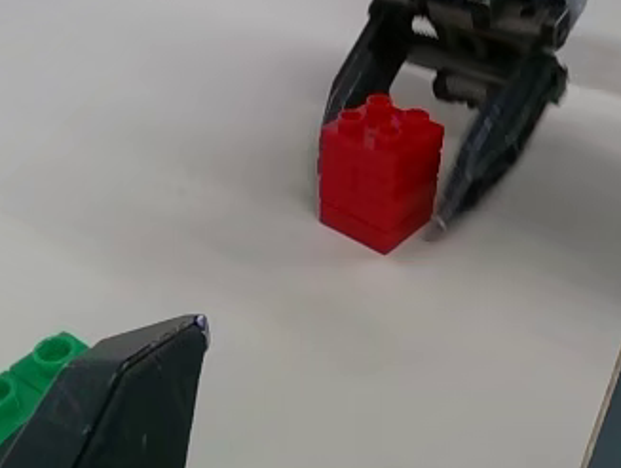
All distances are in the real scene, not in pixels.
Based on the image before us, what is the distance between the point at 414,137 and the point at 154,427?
18.3 centimetres

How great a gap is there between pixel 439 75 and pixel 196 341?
0.24 metres

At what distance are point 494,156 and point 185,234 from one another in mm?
110

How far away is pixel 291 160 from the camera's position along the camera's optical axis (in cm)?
30.5

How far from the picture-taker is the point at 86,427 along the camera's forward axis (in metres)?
0.07

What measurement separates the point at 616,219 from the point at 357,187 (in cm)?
10.4

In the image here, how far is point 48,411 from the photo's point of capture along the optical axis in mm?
73

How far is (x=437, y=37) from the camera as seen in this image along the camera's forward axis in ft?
1.00

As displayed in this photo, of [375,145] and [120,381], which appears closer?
[120,381]

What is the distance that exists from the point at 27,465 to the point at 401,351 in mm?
168

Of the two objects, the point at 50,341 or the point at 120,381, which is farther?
the point at 50,341

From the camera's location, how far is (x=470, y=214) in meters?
0.28

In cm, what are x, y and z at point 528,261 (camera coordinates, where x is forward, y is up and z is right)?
(25.8, -1.0, 7.7)

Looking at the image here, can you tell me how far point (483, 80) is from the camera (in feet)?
0.98

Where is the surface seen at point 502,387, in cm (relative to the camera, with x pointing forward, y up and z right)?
(21.3, -4.5, 5.6)

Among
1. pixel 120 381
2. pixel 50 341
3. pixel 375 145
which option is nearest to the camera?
pixel 120 381

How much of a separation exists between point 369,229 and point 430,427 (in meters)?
0.08

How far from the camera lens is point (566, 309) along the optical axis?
240mm

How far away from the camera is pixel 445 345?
0.743 ft

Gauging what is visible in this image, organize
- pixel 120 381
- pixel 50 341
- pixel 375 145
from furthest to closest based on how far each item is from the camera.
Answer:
1. pixel 375 145
2. pixel 50 341
3. pixel 120 381

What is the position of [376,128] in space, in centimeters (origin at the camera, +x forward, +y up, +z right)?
(25.1, 3.5, 2.2)

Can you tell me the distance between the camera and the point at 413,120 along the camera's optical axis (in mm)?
251
